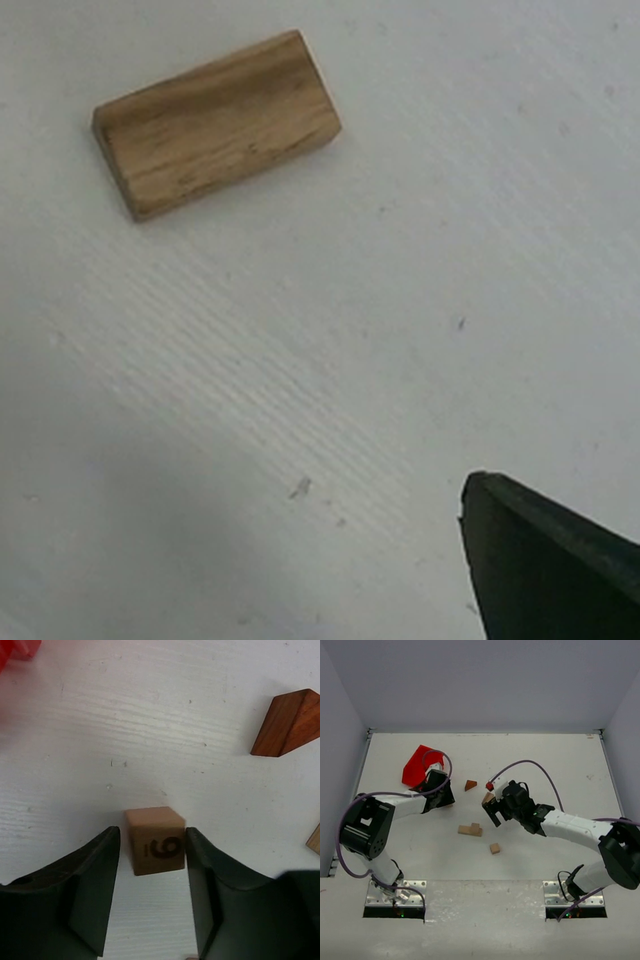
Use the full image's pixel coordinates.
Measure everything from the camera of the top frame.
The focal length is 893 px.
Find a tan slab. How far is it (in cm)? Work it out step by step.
Position in the image: (218, 123)
Edges: (109, 168), (323, 81)
Size in the image = √((323 − 109)² + (168 − 81)²) = 231 px
Physical size ≈ 6.1 cm
Distance = focal length × physical size / size in the image = 893 × 6.1 / 231 = 23.6 cm
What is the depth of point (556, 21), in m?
0.260
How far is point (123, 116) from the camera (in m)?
0.226
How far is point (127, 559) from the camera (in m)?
0.235
